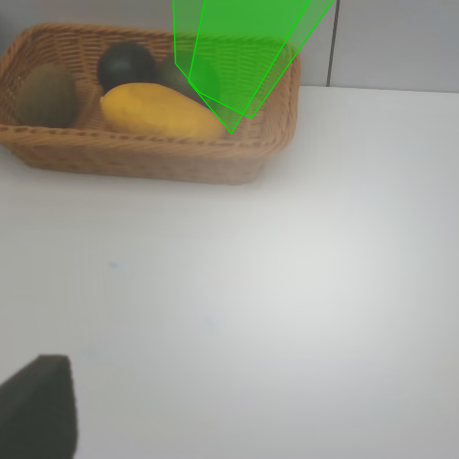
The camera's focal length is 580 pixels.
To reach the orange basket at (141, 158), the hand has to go left.
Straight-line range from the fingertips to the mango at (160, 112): 45 cm.
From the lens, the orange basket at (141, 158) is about 53 cm away.
